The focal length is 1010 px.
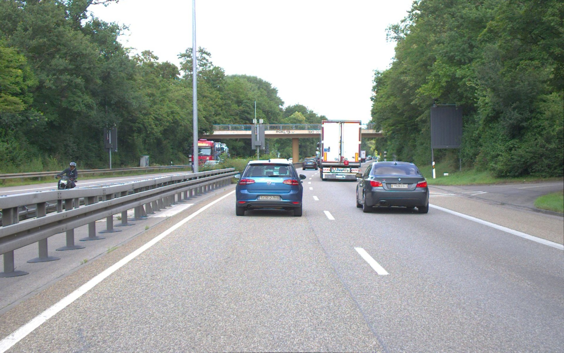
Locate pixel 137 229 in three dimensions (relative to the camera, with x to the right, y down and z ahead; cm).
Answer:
(-303, 119, 2131)

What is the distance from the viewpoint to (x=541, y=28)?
36089 mm

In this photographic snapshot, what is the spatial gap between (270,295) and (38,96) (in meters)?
66.1

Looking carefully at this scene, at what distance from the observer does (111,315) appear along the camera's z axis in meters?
9.66

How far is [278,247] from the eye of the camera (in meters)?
17.2

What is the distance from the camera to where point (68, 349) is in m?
8.03

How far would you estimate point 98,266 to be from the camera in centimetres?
1402

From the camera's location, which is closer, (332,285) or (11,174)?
(332,285)

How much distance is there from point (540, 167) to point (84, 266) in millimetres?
39942

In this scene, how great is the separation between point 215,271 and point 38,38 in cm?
6670

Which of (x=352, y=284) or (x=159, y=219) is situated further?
(x=159, y=219)

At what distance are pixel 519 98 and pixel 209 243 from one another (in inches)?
1438

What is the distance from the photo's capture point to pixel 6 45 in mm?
63265

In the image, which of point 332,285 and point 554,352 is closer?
point 554,352

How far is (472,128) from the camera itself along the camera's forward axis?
222ft

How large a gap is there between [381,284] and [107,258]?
4.75 m

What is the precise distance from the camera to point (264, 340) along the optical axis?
28.0 ft

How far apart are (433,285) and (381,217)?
44.5 feet

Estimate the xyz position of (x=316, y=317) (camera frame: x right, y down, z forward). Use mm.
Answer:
(350, 1386, 9747)

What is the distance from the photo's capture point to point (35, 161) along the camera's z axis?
75.2 m

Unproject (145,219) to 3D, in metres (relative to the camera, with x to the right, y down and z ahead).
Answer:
(-3.31, 1.15, 24.83)

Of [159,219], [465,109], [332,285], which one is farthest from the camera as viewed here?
[465,109]

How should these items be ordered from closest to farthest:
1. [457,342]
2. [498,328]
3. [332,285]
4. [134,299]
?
[457,342] → [498,328] → [134,299] → [332,285]
